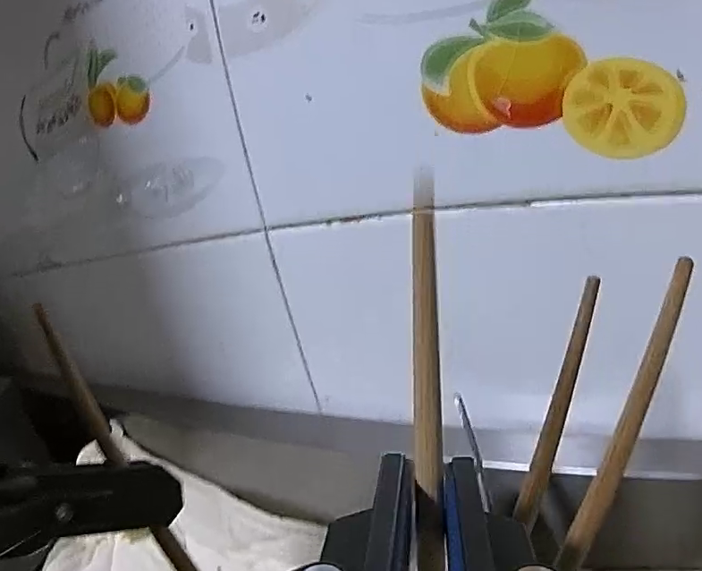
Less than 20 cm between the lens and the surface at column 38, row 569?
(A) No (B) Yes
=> A
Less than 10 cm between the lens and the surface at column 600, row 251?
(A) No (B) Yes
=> A
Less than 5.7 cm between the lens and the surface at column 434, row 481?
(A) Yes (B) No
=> B
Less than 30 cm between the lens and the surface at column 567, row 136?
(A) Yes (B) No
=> A
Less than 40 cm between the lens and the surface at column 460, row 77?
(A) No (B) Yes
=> B
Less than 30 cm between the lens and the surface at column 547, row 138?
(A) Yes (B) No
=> A
